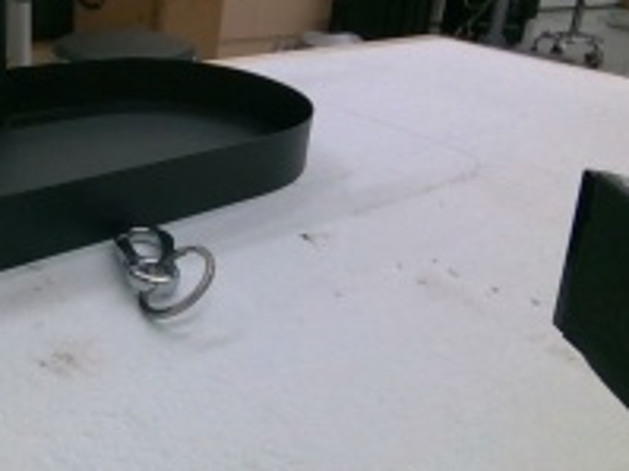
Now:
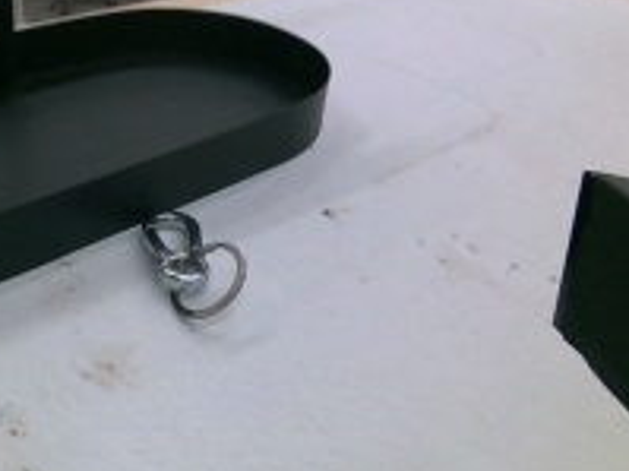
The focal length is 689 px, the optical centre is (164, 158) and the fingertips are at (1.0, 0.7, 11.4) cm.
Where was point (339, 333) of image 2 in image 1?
[310, 338]
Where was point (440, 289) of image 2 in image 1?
[418, 305]
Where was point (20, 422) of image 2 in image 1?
out of view
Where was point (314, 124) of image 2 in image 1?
[298, 160]
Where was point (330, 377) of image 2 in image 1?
[297, 376]
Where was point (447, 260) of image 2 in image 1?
[425, 281]
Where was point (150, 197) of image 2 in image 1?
[126, 213]
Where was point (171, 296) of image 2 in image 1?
[139, 298]
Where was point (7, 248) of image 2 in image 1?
out of view
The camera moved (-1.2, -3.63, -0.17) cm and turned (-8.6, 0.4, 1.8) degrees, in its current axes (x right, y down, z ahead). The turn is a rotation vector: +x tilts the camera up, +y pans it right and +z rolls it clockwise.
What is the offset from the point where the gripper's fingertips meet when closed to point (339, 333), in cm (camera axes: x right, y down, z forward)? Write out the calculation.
Match in image 1: (310, 338)
Lens distortion: small
Corrected for the turn = (310, 338) rotated by (8.6, -0.4, -1.8) degrees = (305, 226)
Shift in y = 226 - 333 = -107 px
Pixels from centre = 226 - 158 = 68 px
Depth = (focal length * move down - pixels from centre * move ahead) / shift = (689 * (-3.63) - 68 * (-0.17)) / (-107) = (-2501.07 - (-11.56)) / (-107) = -2489.51 / (-107) = 23.3 cm
Right of the camera = (x - centre x) * depth / focal length = (339 - 164) * 23.3 / 689 = 5.9 cm
Down from the camera = (y - centre y) * depth / focal length = (333 - 158) * 23.3 / 689 = 5.9 cm
Offset = (right, down, depth) - fingertips = (5.9, 5.9, 23.3) - (1.0, 0.7, 11.4) = (4.9, 5.2, 11.9) cm
Between the fingers? no
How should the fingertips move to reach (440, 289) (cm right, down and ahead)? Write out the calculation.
Match in image 1: (418, 305)
Lens distortion: small
Corrected for the turn = (418, 305) rotated by (8.6, -0.4, -1.8) degrees = (410, 192)
Shift in y = 192 - 289 = -97 px
Pixels from centre = 192 - 158 = 34 px
Depth = (focal length * move down - pixels from centre * move ahead) / shift = (689 * (-3.63) - 34 * (-0.17)) / (-97) = (-2501.07 - (-5.78)) / (-97) = -2495.29 / (-97) = 25.7 cm
Right of the camera = (x - centre x) * depth / focal length = (440 - 164) * 25.7 / 689 = 10.3 cm
Down from the camera = (y - centre y) * depth / focal length = (289 - 158) * 25.7 / 689 = 4.9 cm
Offset = (right, down, depth) - fingertips = (10.3, 4.9, 25.7) - (1.0, 0.7, 11.4) = (9.3, 4.2, 14.3) cm
Between the fingers? no
